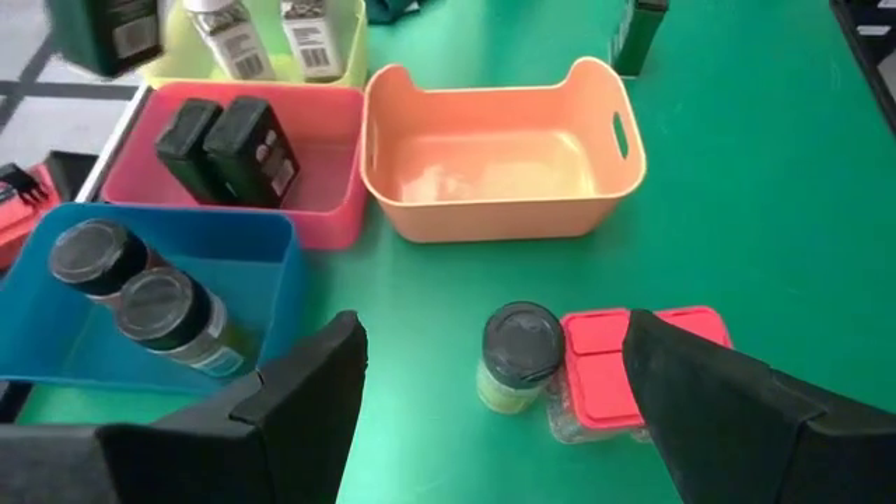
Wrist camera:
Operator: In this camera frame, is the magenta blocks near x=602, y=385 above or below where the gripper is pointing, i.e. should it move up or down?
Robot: down
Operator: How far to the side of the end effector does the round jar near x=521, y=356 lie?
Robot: right: 2.6 centimetres
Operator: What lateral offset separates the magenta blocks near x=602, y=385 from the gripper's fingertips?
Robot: right: 7.4 centimetres
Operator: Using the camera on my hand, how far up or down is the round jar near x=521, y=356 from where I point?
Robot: down: 7.5 centimetres
